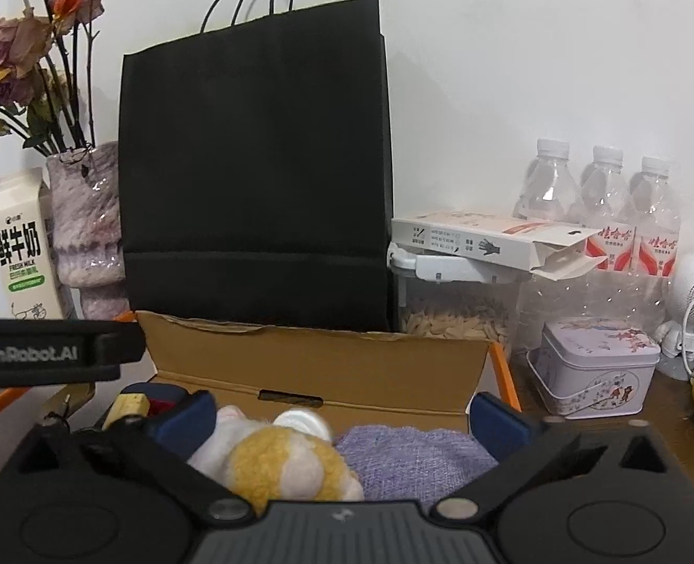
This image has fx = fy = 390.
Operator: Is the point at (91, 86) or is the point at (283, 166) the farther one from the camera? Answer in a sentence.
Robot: I'd go with the point at (91, 86).
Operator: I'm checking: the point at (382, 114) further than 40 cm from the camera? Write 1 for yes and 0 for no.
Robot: 0
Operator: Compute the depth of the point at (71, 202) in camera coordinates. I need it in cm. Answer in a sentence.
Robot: The point at (71, 202) sits about 31.4 cm away.
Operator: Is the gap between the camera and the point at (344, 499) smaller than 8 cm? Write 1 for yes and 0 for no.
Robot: 0
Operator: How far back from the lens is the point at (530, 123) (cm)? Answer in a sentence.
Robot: The depth is 33.5 cm.
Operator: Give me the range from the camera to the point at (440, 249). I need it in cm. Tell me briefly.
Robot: 28.9 cm, roughly.
